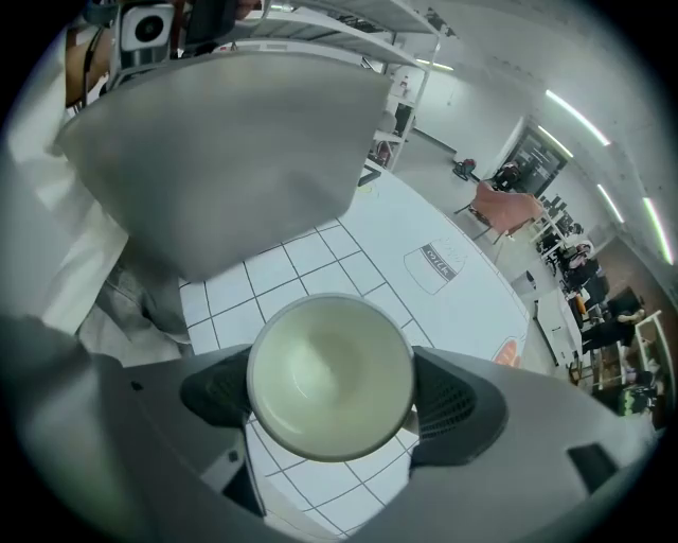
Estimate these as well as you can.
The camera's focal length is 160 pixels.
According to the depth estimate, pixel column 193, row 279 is 180 millimetres from the camera.
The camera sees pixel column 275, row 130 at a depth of 117 millimetres.
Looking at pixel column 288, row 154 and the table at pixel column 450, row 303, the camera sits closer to pixel column 288, row 154.
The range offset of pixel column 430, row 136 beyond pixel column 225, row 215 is 3549 millimetres.
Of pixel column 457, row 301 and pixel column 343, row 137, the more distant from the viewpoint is pixel column 457, row 301.
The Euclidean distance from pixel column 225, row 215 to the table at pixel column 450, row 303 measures 366 millimetres.
